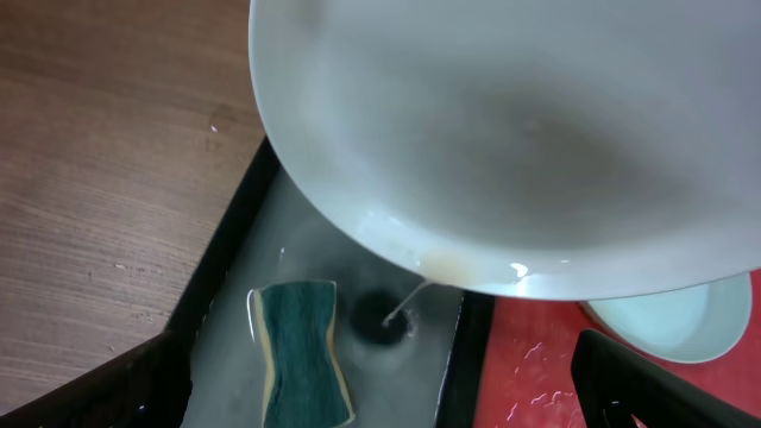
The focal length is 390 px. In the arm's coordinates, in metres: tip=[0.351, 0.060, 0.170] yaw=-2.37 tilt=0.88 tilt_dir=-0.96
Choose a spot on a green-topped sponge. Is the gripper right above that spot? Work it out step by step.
Green-topped sponge: at (307, 403)
Spot straight below the gripper: (329, 368)
Offset right in the image ~ -0.012 m
Offset up in the image ~ -0.019 m
Image right, in the arm's axes = (cos(yaw), sin(yaw)) = (cos(-2.37), sin(-2.37)) = (-0.717, -0.697)
Image up, in the arm's axes = (-sin(yaw), cos(yaw)) = (0.697, -0.717)
Move = offset right * image right + offset up * image up = -0.012 * (-0.717, -0.697) + (-0.019) * (0.697, -0.717) = (-0.005, 0.022) m
Goal = tip + move = (0.351, 0.060) + (-0.005, 0.022) = (0.346, 0.082) m
Length of the move = sqrt((-0.005)**2 + 0.022**2) = 0.023 m
Lined up (within 0.02 m)? 0.023 >= 0.02, so no
